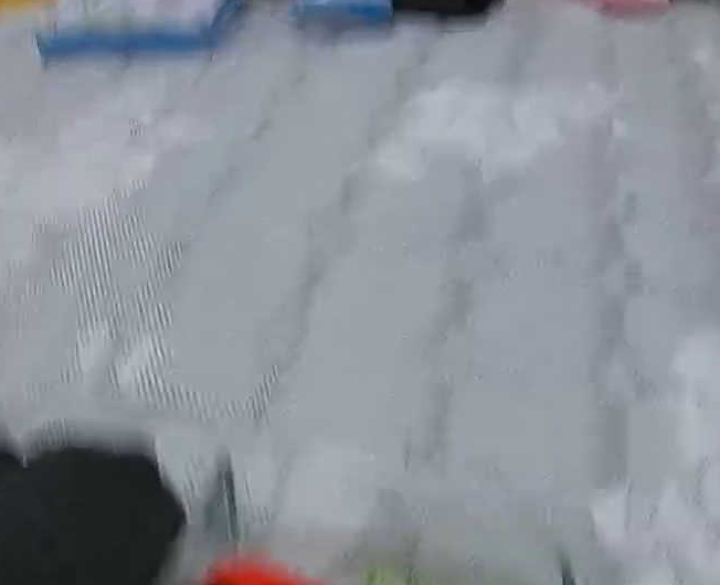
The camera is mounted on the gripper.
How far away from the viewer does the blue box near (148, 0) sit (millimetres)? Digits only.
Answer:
592
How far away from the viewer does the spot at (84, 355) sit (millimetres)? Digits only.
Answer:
337
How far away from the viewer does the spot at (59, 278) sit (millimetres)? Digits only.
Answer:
379
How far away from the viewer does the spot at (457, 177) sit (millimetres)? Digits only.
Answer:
462
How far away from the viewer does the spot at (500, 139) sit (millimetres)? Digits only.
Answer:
499
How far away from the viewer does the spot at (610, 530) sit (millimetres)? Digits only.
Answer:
273
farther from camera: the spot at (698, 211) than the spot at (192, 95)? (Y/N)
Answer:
N.
